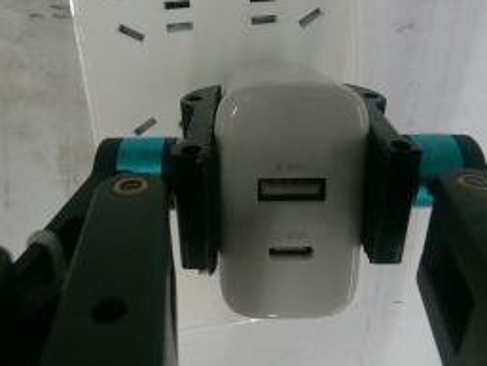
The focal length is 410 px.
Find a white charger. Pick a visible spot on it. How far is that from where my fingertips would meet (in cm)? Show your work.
Where the fingertips would meet: at (278, 167), depth ≈ 11.2 cm
White charger: at (292, 118), depth ≈ 8.3 cm
Forward = object depth − fingertip depth = 8.3 − 11.2 = -2.9 cm
Right of the fingertips ≈ 0.1 cm
Down from the fingertips ≈ -1.2 cm
Total distance = √(forward² + right² + down²) = √((-2.9)² + 0.1² + (-1.2)²) = 3.1 cm
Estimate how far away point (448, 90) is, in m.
0.168
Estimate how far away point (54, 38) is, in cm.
14.6
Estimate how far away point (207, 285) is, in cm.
14.5
